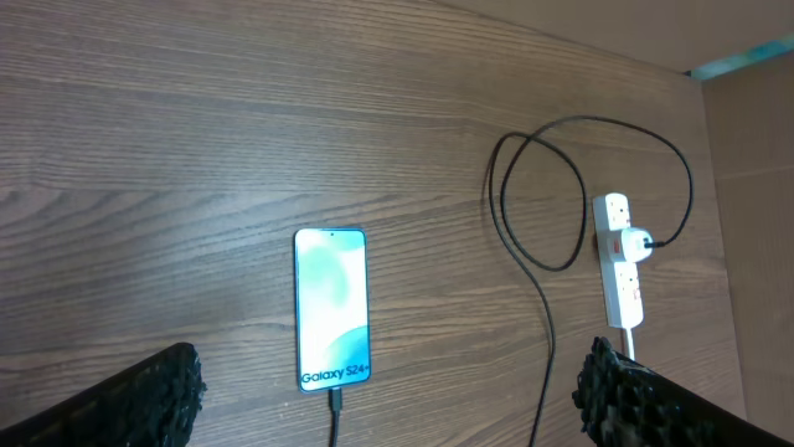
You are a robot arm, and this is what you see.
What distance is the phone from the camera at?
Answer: 408 millimeters
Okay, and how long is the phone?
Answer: 157 millimeters
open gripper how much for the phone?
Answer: 73 millimeters
